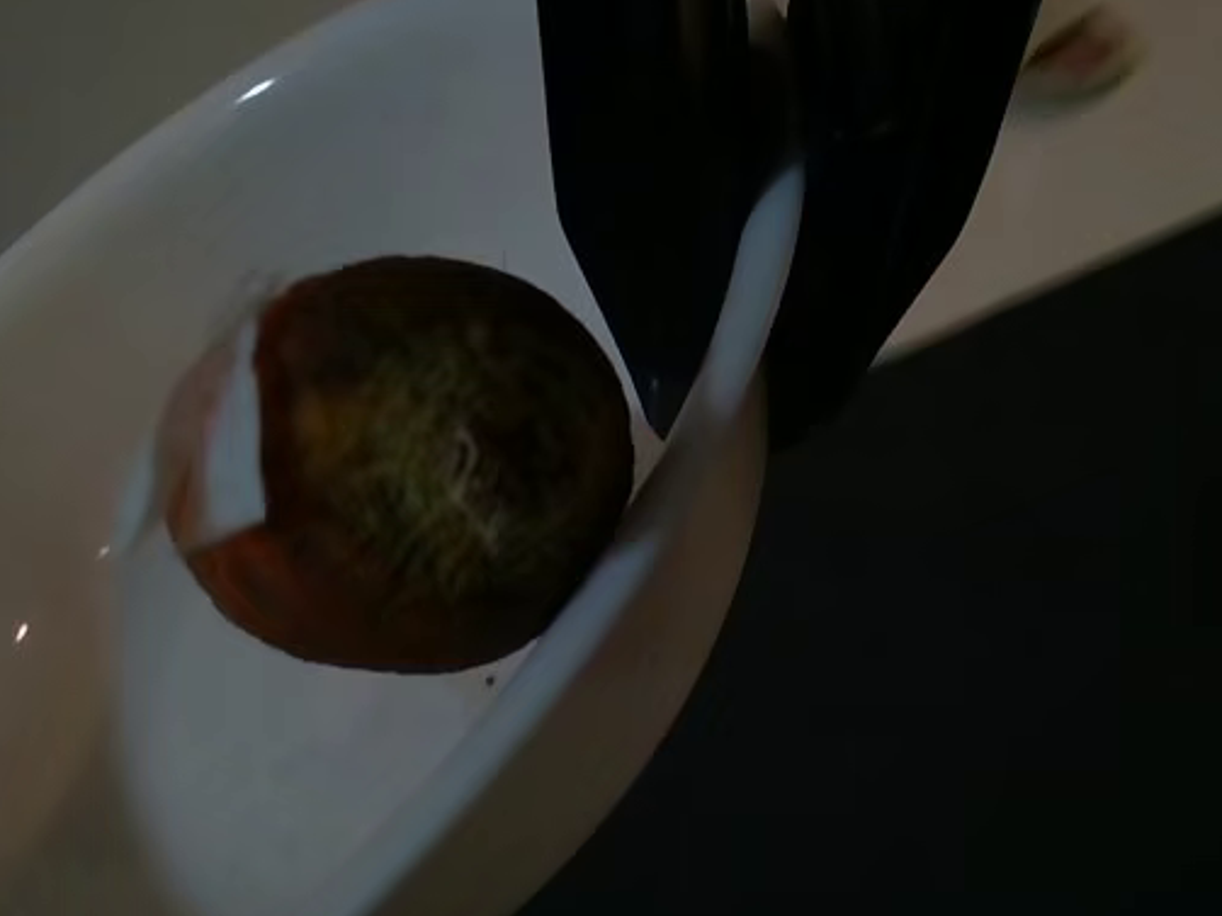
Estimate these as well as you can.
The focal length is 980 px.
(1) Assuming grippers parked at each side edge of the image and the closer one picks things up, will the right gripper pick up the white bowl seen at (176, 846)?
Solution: no
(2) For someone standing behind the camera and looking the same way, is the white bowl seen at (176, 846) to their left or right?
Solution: left
